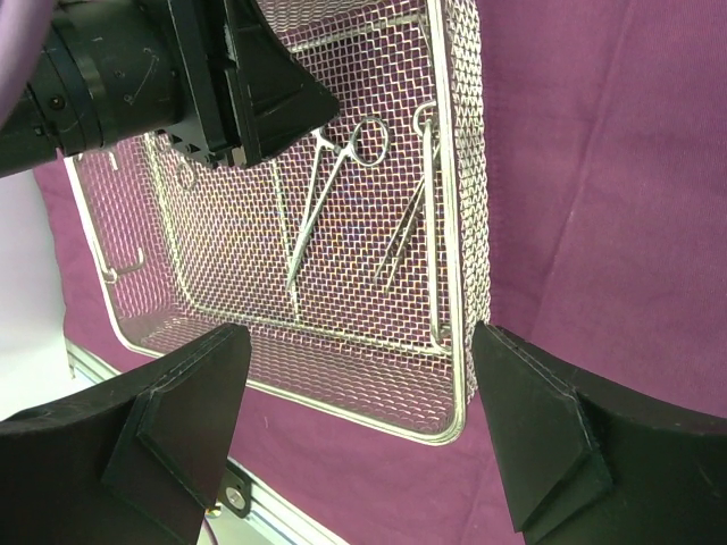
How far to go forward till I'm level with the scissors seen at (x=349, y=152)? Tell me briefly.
17.0 cm in the pointing direction.
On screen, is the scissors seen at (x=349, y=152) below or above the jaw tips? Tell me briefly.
The scissors seen at (x=349, y=152) appears above the jaw tips in the picture.
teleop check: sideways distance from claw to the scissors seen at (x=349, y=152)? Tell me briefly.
Close to 0.5 cm to the left.
